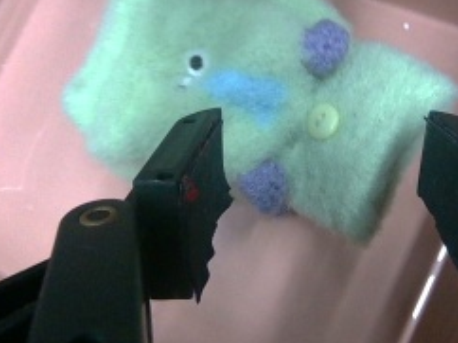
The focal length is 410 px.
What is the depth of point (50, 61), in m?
0.195
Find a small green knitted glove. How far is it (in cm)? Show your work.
Pixel: (264, 137)
Edge pixels: (102, 26), (410, 159)
Span in the image = sqrt((410 - 102)^2 + (159 - 26)^2) = 335 px
Real span ≈ 10.6 cm
Depth = focal length * real span / span in the image = 410 * 10.6 / 335 = 13.0 cm
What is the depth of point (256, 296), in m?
0.155
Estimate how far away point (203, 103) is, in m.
0.123
